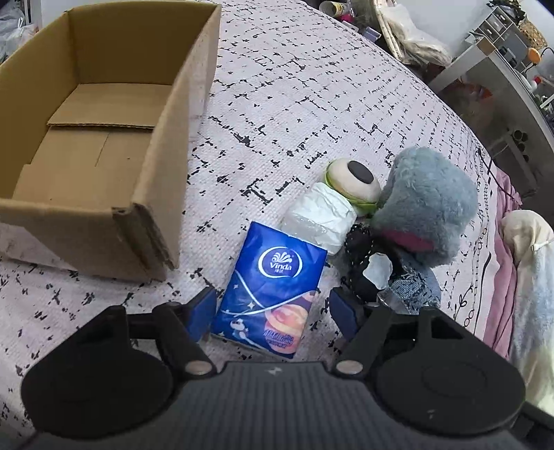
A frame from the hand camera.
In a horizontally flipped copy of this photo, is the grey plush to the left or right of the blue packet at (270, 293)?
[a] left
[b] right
a
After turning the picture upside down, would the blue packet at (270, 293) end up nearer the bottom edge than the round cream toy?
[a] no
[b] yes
a
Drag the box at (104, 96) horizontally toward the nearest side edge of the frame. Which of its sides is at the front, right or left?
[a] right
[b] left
b
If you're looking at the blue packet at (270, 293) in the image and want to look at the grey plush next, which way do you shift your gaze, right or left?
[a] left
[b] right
b
